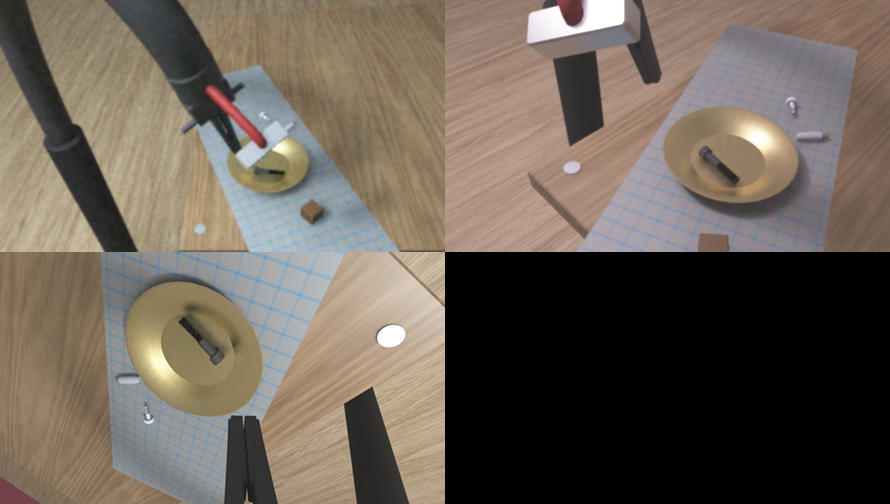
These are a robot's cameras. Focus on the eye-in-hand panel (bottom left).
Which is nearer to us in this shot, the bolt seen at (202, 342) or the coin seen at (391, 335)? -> coin
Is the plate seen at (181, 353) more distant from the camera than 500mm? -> nope
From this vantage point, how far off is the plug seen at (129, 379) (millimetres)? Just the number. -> 335
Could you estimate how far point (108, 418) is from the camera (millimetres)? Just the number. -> 419
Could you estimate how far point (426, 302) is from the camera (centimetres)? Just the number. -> 19.5
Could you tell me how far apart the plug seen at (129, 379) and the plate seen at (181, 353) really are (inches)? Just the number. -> 3.7
